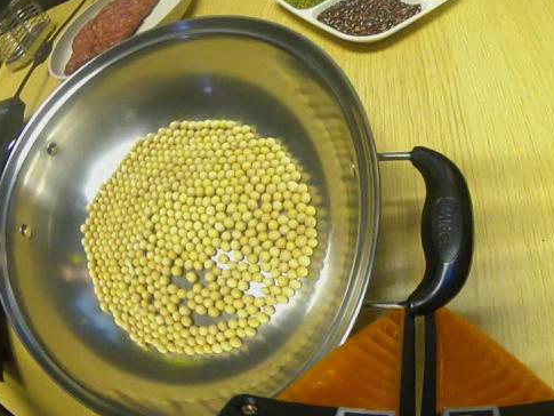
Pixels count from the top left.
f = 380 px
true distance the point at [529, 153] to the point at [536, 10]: 0.188 metres
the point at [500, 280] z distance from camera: 0.164 metres
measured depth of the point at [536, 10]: 0.222 metres
